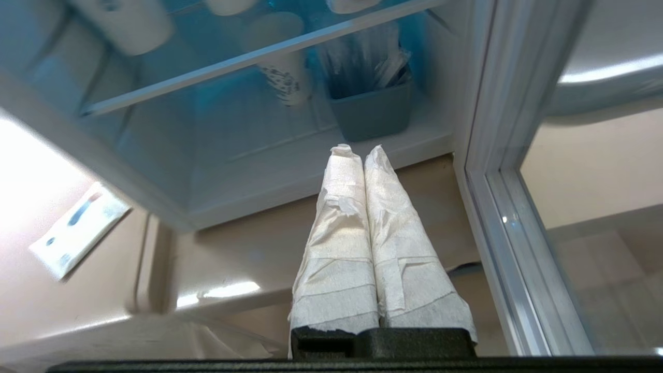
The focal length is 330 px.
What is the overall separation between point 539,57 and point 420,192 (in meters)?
0.21

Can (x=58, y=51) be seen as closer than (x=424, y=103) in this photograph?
Yes

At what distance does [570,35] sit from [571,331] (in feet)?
0.65

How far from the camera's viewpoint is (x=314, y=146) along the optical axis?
405 mm

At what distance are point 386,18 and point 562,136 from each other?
28.6 cm

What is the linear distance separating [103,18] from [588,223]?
1.632ft

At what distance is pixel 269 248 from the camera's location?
408mm

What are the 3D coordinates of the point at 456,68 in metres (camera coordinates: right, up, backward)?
(0.109, 0.105, -0.295)

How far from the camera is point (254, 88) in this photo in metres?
0.48

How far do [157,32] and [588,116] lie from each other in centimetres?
48.2

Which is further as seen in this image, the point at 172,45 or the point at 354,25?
the point at 172,45

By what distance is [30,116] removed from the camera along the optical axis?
24.9 cm

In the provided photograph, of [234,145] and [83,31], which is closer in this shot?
[83,31]

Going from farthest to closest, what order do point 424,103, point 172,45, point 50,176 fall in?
1. point 50,176
2. point 424,103
3. point 172,45

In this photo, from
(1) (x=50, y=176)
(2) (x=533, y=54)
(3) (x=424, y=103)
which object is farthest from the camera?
(1) (x=50, y=176)

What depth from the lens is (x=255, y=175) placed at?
0.40 m

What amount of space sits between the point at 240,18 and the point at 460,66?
0.670 ft

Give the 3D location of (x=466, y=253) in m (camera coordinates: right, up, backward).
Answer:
(0.144, -0.070, -0.361)

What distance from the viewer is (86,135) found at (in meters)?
0.28

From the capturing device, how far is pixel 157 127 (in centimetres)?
37.2

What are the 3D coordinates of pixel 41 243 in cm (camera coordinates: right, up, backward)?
(-42.3, -8.1, -48.4)

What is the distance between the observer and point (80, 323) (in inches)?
16.05

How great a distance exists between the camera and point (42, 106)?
0.24m
